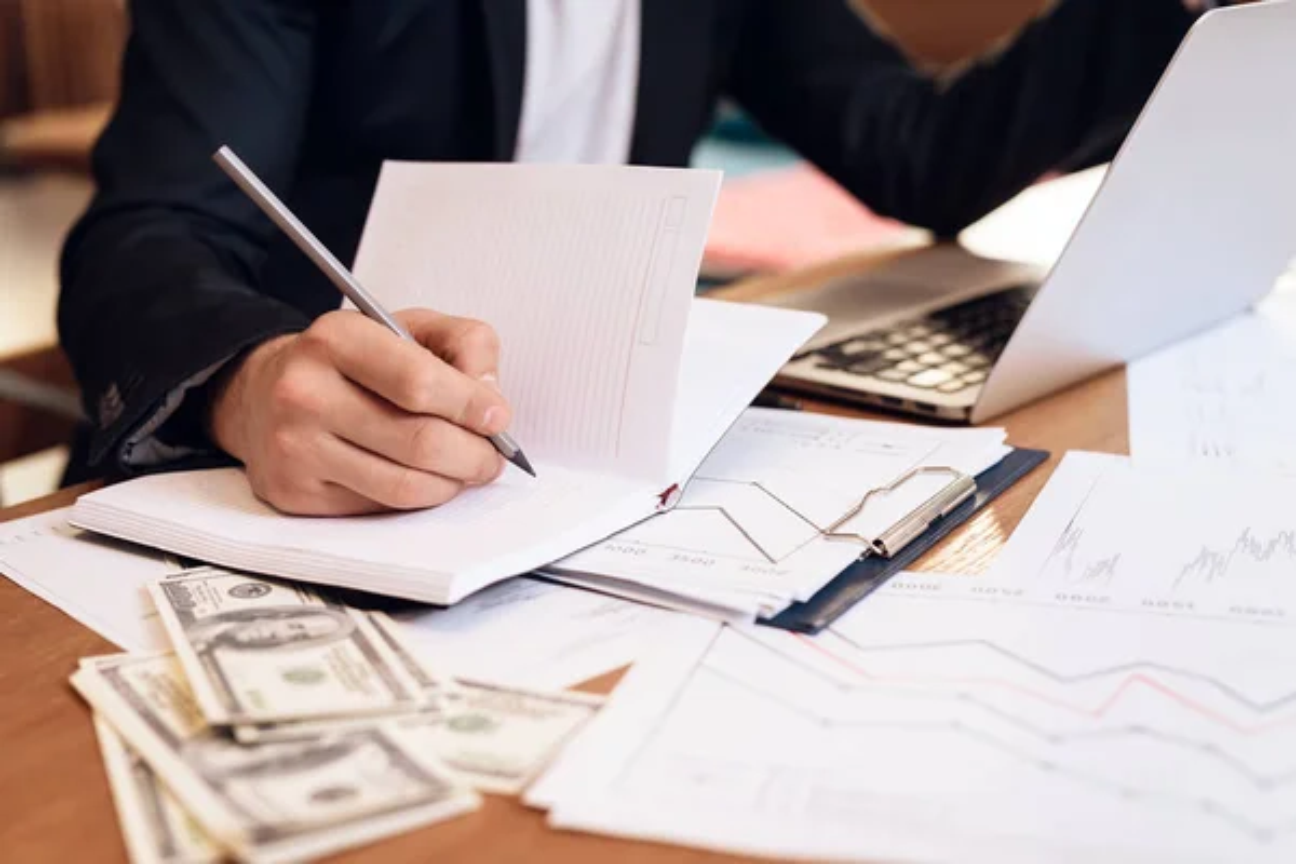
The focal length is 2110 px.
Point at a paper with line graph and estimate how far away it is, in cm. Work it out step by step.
Pixel: (785, 504)
Opposite edges: (551, 569), (1001, 430)
Size in pixels = √((1001 − 551)² + (569 − 430)²) = 471 px
Physical size ≈ 18.8 cm
Distance = focal length × physical size / size in pixels = 2110 × 18.8 / 471 = 84.2 cm
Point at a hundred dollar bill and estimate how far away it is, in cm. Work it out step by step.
Pixel: (277, 651)
Opposite edges: (158, 612), (420, 698)
Size in pixels = √((420 − 158)² + (698 − 612)²) = 276 px
Physical size ≈ 9.5 cm
Distance = focal length × physical size / size in pixels = 2110 × 9.5 / 276 = 72.6 cm
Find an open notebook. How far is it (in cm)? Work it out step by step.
Pixel: (562, 379)
Opposite edges: (180, 554), (705, 236)
Size in pixels = √((705 − 180)² + (554 − 236)²) = 614 px
Physical size ≈ 24.9 cm
Distance = focal length × physical size / size in pixels = 2110 × 24.9 / 614 = 85.6 cm
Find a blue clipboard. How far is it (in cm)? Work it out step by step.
Pixel: (903, 556)
Opposite edges: (780, 629), (1046, 452)
Size in pixels = √((1046 − 780)² + (629 − 452)²) = 320 px
Physical size ≈ 11.9 cm
Distance = focal length × physical size / size in pixels = 2110 × 11.9 / 320 = 78.5 cm
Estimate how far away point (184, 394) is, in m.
0.903
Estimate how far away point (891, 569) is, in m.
0.799
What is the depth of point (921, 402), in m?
0.969
